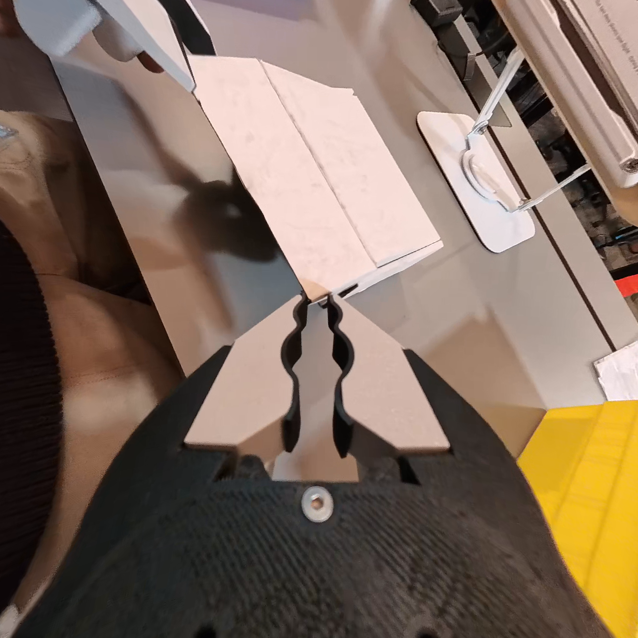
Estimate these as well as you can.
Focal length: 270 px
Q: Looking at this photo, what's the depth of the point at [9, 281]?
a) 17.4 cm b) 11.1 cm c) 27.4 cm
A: a) 17.4 cm
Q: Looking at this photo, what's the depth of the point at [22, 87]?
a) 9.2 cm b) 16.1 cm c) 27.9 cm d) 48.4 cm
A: d) 48.4 cm
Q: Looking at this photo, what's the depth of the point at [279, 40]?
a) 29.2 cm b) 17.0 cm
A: a) 29.2 cm
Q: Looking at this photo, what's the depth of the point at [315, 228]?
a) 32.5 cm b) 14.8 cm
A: b) 14.8 cm
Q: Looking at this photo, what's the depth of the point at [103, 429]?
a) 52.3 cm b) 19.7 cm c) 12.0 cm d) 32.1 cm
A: b) 19.7 cm
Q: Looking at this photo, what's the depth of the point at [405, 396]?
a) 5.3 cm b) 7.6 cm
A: b) 7.6 cm
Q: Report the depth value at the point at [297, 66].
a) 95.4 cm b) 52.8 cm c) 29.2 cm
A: c) 29.2 cm
